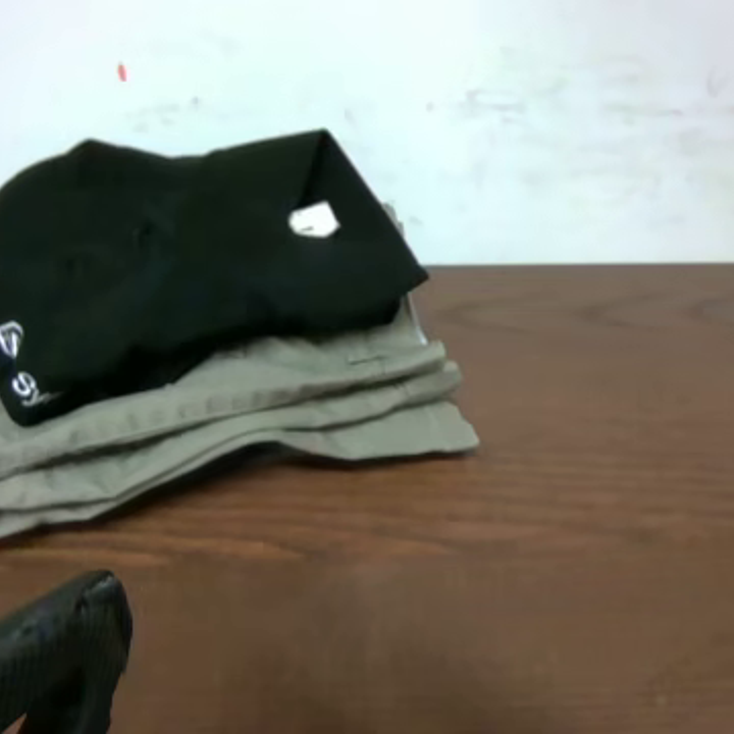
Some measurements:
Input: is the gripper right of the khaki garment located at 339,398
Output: Yes.
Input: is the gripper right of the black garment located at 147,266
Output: Yes.
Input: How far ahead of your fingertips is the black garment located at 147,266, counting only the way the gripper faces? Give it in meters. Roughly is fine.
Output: 0.25 meters.
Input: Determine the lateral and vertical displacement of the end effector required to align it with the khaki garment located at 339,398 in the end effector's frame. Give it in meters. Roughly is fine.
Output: 0.06 meters left, 0.10 meters down.
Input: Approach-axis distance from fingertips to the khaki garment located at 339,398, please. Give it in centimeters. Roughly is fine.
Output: 24 centimeters.
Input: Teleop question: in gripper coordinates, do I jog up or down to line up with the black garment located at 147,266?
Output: Down.
